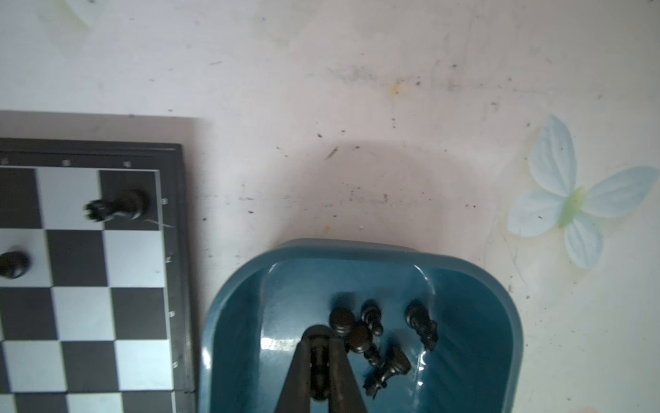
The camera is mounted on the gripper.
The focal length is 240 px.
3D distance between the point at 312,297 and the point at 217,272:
7 centimetres
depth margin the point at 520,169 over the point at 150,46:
3 centimetres
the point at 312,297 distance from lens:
18 centimetres
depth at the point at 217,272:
18 centimetres
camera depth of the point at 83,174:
14 centimetres
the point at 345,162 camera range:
18 centimetres
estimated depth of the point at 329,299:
18 centimetres
